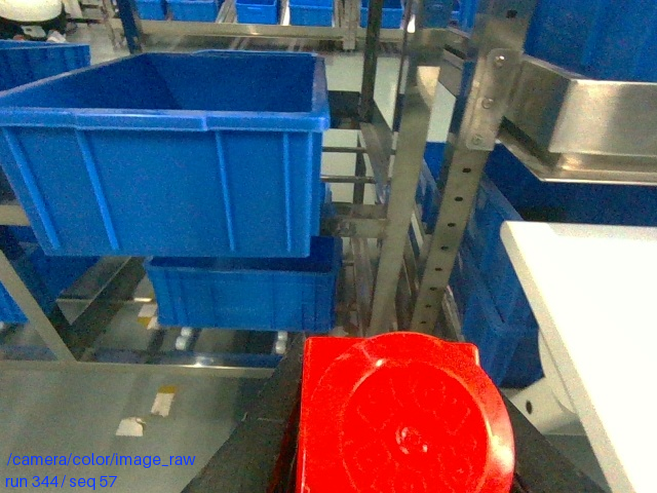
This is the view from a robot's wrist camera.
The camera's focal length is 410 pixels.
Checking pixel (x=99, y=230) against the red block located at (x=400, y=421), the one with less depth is the red block located at (x=400, y=421).
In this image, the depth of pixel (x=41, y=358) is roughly 86.0 cm.
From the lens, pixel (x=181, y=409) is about 99.0 cm away.
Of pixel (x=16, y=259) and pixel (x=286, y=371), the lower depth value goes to pixel (x=286, y=371).
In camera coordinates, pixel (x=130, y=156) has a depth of 41.7 cm.
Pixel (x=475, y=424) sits 6.2 cm from the camera.
